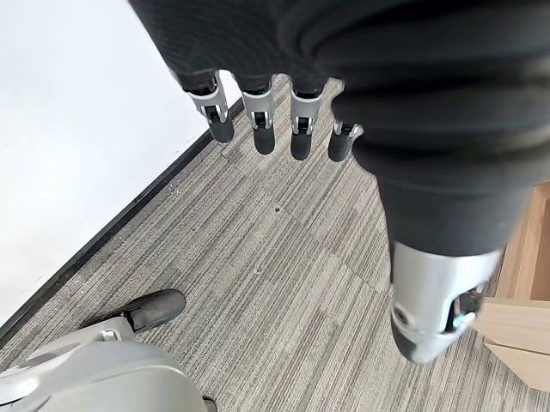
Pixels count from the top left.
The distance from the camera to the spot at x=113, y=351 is 21.5 centimeters.
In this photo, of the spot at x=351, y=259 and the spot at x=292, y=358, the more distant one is the spot at x=351, y=259.
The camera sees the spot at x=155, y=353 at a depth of 22.1 centimeters.
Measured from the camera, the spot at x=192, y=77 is 9.9 centimeters away.
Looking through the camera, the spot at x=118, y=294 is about 54.6 centimeters away.
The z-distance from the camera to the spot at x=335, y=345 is 72.9 centimeters.
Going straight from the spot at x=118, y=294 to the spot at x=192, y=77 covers 57.2 centimeters.
